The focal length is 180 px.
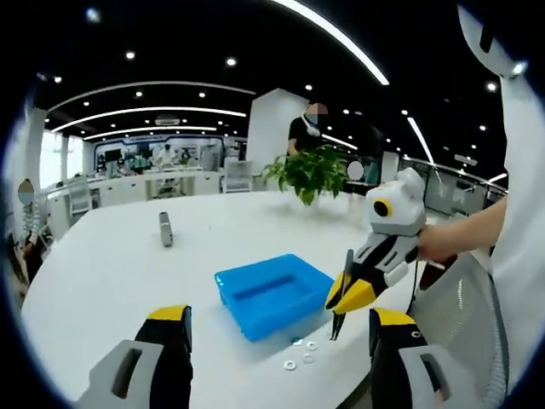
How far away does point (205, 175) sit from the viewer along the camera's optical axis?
2.50 m

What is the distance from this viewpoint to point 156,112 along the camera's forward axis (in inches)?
133.45

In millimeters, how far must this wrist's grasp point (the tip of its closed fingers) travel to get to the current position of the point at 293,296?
207

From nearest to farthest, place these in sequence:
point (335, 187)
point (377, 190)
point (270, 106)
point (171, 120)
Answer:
point (377, 190)
point (335, 187)
point (270, 106)
point (171, 120)

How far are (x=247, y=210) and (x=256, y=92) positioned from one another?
3.67 metres

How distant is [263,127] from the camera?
3161mm

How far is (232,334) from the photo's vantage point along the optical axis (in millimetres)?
215

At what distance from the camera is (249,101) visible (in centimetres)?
390.1

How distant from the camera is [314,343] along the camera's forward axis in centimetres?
21.2

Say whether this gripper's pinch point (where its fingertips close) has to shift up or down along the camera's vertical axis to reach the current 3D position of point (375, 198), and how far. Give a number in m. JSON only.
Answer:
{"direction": "up", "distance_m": 0.087}

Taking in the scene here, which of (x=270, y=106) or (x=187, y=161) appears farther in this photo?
(x=187, y=161)

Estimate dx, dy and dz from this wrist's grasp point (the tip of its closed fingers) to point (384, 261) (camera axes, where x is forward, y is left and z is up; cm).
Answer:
(6.6, -11.5, 1.3)

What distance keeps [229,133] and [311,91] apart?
110.86 inches

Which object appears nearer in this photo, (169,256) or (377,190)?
(377,190)

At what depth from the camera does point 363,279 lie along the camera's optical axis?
177 millimetres

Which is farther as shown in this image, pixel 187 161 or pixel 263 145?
pixel 187 161

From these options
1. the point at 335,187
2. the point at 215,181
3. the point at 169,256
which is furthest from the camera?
the point at 215,181

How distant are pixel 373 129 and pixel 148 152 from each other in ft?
17.82

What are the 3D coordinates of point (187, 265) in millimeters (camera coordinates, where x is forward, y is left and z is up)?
(359, 216, -98)

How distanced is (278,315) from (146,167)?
5600 mm

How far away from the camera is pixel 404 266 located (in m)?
0.16

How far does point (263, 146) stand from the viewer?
3.22 m

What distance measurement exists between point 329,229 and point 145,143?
5.59 m

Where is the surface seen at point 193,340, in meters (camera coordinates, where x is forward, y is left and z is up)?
(0.188, 0.125, -0.165)

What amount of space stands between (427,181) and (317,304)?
20.127 ft

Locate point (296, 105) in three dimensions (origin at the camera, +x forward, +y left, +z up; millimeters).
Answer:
(2955, -268, 2271)

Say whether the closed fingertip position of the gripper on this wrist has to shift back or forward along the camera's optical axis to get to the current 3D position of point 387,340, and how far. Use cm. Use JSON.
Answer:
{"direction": "back", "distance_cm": 5.4}
